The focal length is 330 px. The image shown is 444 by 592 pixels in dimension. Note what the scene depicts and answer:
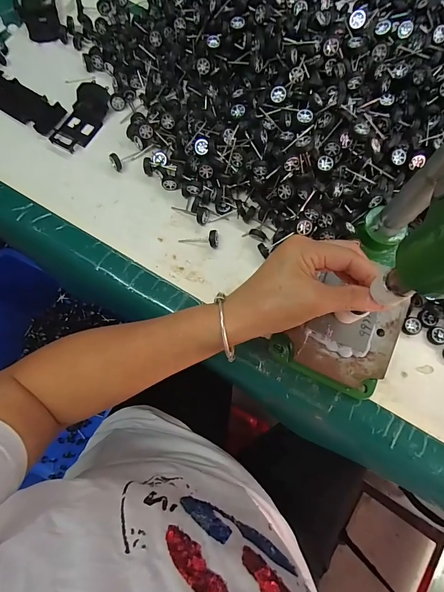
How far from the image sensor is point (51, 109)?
0.434 meters

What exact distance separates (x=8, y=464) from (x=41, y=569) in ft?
0.253

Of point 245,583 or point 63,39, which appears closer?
point 245,583

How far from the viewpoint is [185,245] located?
393 mm

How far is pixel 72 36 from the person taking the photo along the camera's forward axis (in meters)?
0.463

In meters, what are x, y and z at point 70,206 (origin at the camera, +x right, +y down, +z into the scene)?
(-0.187, -0.110, 0.406)

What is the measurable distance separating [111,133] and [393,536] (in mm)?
1096

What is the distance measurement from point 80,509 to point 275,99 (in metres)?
0.408

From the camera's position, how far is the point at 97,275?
388 mm

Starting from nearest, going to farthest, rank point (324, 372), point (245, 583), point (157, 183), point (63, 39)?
1. point (245, 583)
2. point (324, 372)
3. point (157, 183)
4. point (63, 39)

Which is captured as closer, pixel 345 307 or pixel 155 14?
pixel 345 307

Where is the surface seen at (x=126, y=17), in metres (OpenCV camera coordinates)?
(-0.135, -0.396, 0.470)

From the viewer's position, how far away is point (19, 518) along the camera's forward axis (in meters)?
0.201

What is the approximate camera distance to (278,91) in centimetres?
35.7

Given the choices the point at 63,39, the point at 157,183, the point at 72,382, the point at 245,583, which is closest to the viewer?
the point at 245,583

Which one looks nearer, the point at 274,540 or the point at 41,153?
the point at 274,540

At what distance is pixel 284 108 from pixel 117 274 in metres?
0.264

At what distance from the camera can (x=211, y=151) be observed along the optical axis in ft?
1.235

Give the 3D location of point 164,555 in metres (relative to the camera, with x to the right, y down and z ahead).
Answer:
(-0.036, 0.162, 0.207)

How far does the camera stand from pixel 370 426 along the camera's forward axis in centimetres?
34.0

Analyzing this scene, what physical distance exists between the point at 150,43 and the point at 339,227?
0.357 m

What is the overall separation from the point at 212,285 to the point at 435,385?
26.2 cm

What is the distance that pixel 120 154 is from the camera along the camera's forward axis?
422 mm
